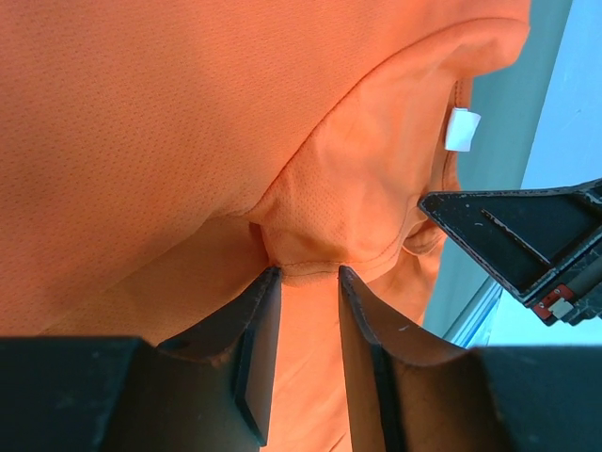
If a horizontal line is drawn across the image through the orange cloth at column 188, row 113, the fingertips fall below it.
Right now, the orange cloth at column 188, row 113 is 3 inches from the gripper tips.
